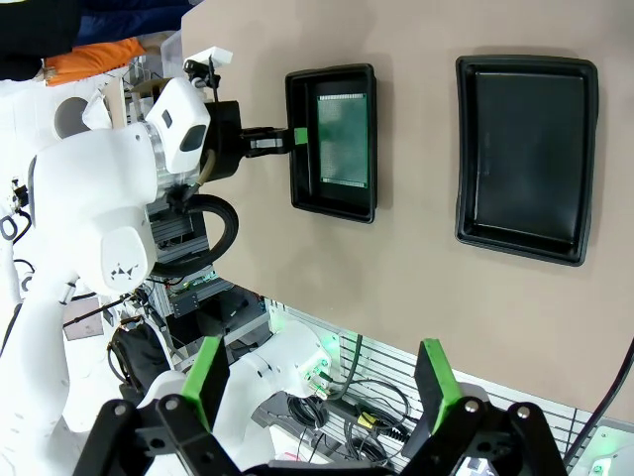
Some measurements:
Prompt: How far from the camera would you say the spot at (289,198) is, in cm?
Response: Around 55.2 cm.

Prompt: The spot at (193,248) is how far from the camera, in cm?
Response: Depth: 175.4 cm.

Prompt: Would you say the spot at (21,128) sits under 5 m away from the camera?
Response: yes

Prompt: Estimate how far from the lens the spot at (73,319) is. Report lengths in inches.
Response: Maybe 85.7 in.

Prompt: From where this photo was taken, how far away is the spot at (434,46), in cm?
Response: Maybe 32.2 cm.

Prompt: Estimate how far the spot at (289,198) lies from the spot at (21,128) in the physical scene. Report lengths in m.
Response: 2.969 m or so.

